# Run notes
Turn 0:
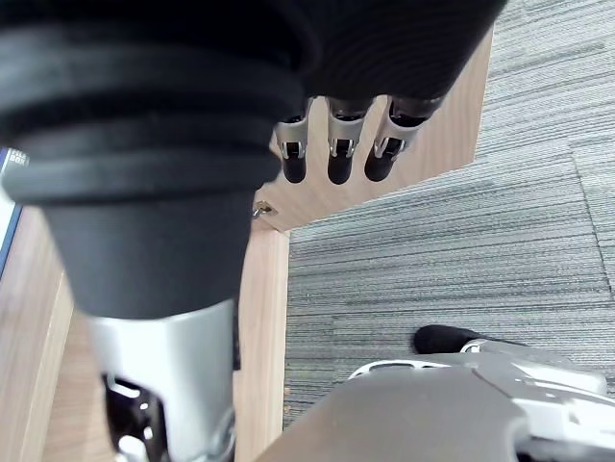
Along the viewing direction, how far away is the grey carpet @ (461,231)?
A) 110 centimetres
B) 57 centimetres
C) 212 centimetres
B) 57 centimetres

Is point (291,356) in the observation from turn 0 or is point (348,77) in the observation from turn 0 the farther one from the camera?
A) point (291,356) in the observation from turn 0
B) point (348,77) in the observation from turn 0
A) point (291,356) in the observation from turn 0

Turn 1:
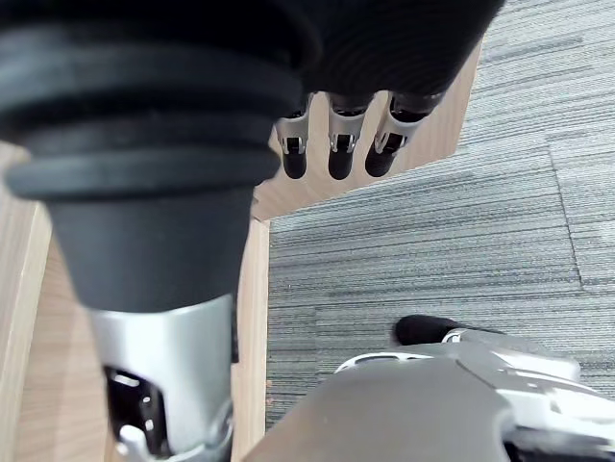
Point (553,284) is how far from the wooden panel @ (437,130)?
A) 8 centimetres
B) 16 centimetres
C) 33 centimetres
C) 33 centimetres

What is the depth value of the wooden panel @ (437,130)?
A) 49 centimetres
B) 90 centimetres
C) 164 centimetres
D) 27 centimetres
A) 49 centimetres

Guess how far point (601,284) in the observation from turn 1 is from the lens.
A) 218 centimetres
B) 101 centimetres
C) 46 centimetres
C) 46 centimetres

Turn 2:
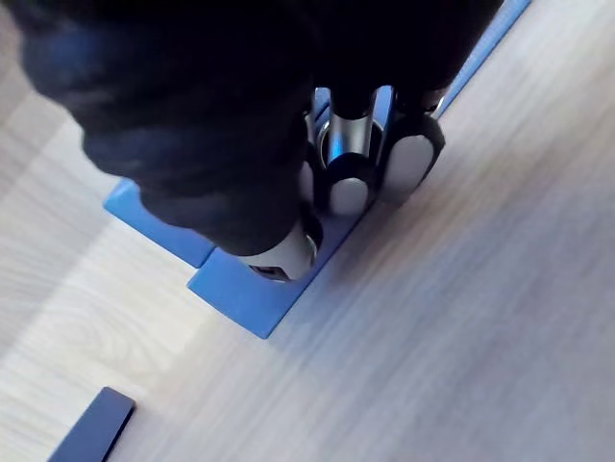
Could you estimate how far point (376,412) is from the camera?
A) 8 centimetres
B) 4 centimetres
A) 8 centimetres

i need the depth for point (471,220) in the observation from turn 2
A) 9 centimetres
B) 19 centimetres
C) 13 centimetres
A) 9 centimetres

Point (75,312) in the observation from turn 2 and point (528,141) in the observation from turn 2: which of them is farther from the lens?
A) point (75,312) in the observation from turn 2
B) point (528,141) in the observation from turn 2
A) point (75,312) in the observation from turn 2

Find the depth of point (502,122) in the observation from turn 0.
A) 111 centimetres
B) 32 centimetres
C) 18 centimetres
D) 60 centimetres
D) 60 centimetres

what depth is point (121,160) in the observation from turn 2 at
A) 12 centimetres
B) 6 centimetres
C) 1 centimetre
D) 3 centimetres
B) 6 centimetres

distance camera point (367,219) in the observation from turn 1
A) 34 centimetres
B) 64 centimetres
B) 64 centimetres

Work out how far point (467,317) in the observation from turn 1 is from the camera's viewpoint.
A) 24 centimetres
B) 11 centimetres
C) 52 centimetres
C) 52 centimetres

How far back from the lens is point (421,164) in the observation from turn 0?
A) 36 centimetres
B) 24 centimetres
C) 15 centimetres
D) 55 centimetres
D) 55 centimetres

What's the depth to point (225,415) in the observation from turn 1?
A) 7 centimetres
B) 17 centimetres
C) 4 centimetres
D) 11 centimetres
A) 7 centimetres

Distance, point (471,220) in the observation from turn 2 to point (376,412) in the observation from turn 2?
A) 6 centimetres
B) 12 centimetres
A) 6 centimetres

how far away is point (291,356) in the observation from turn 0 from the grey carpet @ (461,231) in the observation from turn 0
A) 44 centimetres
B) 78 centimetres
A) 44 centimetres

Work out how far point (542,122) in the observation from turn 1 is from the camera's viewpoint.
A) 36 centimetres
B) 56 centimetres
B) 56 centimetres

